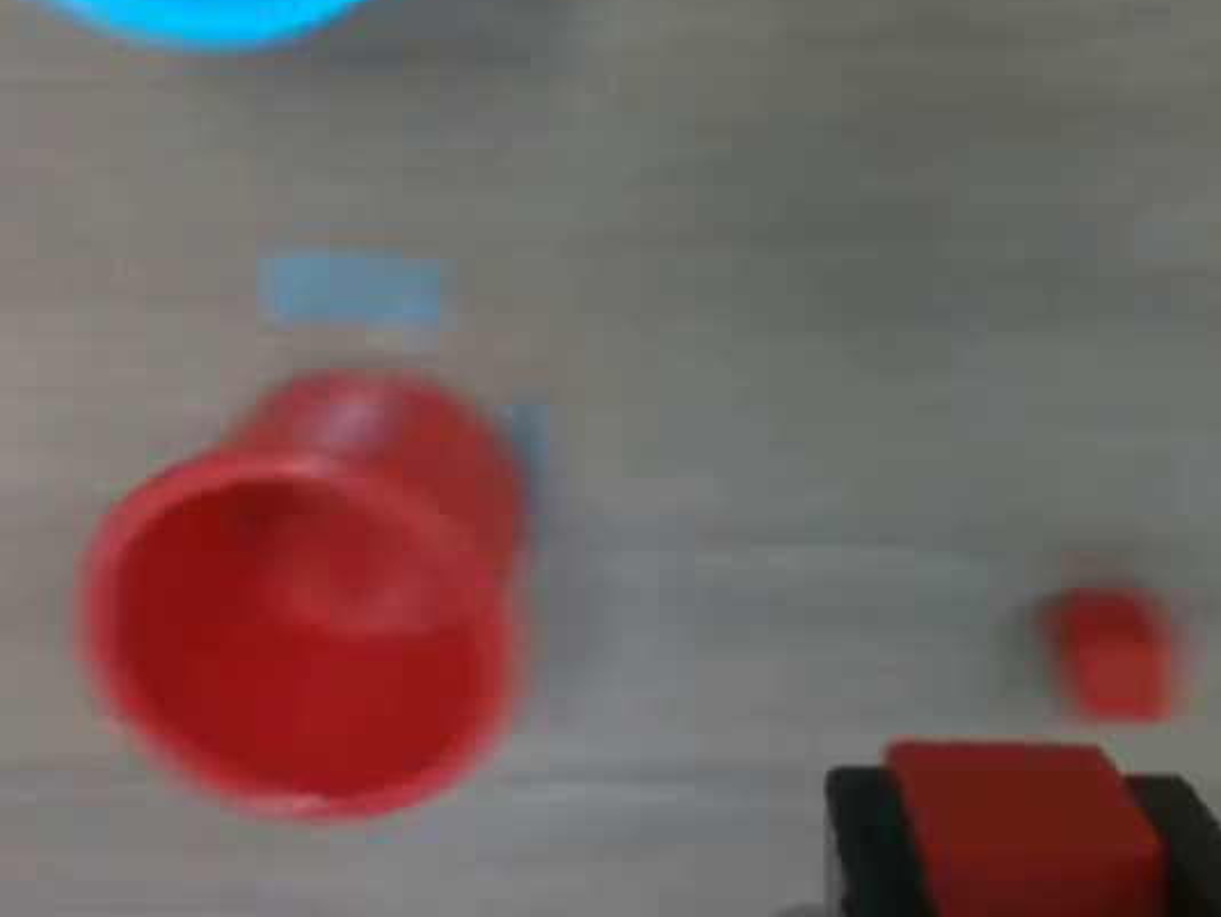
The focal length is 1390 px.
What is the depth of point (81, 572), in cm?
38.3
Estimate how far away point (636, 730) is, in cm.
40.1
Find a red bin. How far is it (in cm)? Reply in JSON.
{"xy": [298, 595], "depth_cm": 36.9}
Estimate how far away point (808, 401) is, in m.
0.36
